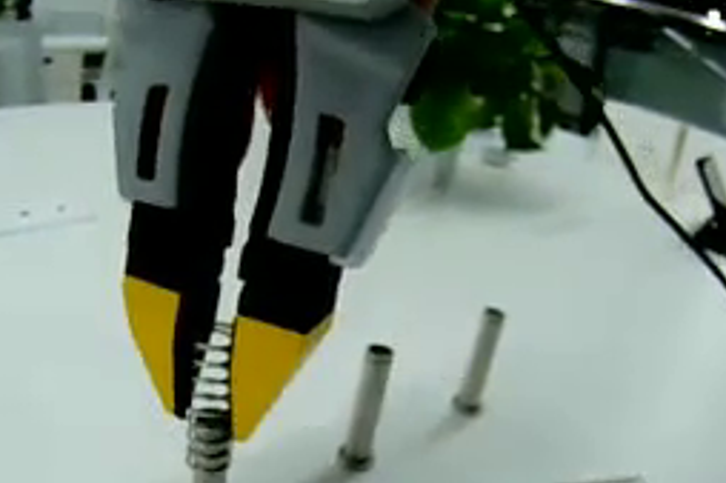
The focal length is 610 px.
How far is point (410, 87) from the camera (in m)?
0.143
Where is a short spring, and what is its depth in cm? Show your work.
Location: (210, 410)
Opposite edges: (210, 332), (210, 470)
Apparent span = 470 - 332 = 138 px
Physical span ≈ 4.6 cm
Distance from the camera = focal length * physical span / apparent span = 610 * 4.6 / 138 = 20.3 cm
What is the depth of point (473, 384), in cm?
31.1
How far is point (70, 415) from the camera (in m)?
0.267
